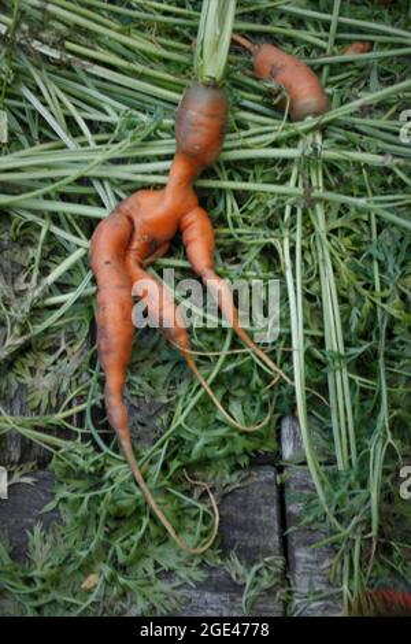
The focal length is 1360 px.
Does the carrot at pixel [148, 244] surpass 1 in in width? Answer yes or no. Yes
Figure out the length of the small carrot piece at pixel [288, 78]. 2.4 in
